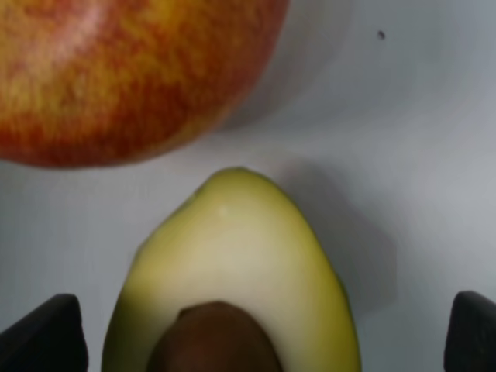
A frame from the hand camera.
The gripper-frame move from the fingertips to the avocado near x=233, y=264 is 0.008 metres left, 0.012 metres up and 0.001 metres forward.
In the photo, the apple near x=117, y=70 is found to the left of the gripper.
